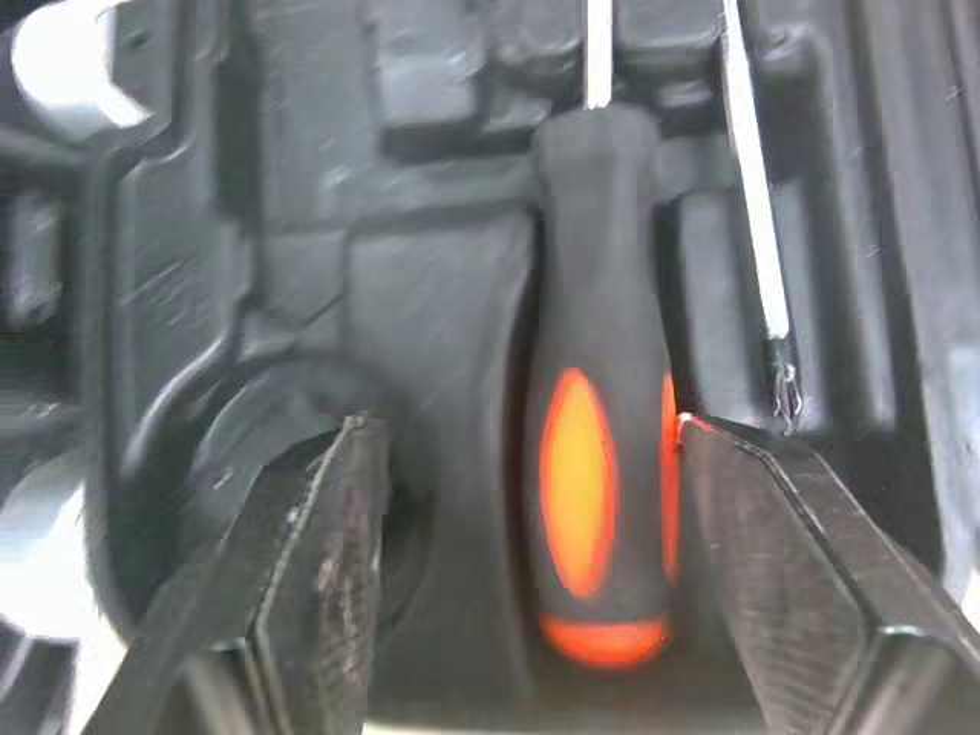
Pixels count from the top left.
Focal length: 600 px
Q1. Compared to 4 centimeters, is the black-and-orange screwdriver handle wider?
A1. no

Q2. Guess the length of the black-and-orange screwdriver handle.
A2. 9 centimeters

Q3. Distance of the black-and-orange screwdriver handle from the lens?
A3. 9 centimeters

